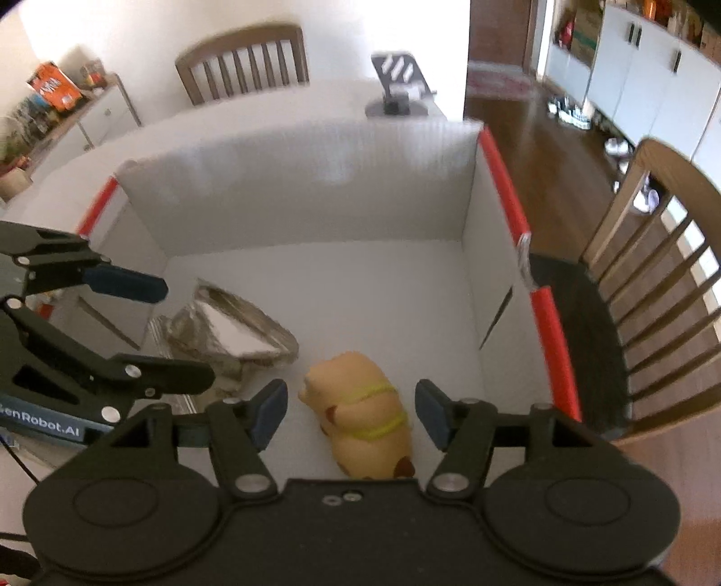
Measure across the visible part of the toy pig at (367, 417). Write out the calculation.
Actual size ~ 4.5 cm
Endpoints: (328, 440), (401, 399)
Apparent size = sqrt((401 - 328)**2 + (440 - 399)**2) = 84 px
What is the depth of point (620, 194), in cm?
45.9
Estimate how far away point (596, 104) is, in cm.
149.4
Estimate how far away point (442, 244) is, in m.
0.27
